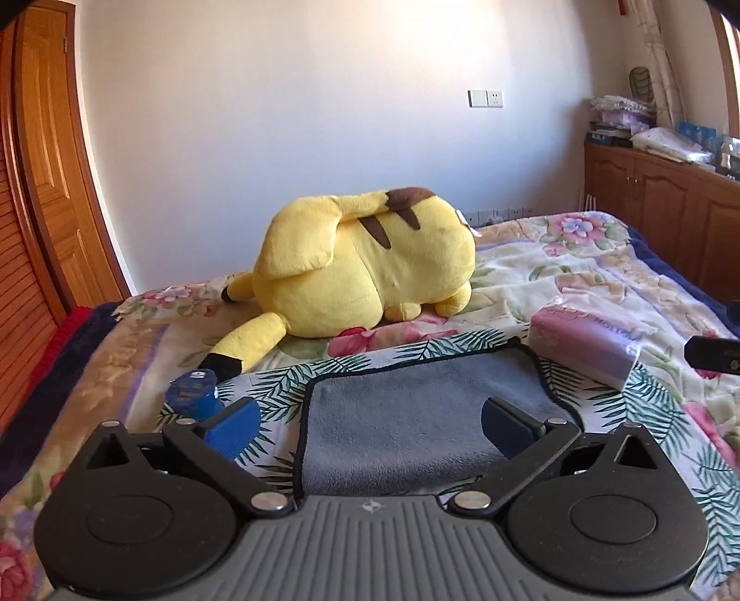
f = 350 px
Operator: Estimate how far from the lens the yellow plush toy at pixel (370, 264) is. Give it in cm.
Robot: Roughly 55.4 centimeters.
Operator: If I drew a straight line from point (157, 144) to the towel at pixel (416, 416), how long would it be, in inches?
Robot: It comes to 64.6 inches.
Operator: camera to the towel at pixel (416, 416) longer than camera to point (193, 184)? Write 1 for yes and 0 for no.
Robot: 0
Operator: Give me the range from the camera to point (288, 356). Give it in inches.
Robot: It's 20.4 inches away.
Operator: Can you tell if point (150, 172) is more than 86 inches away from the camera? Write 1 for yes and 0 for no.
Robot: 0
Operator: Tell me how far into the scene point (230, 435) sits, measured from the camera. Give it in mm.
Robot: That's 110 millimeters.
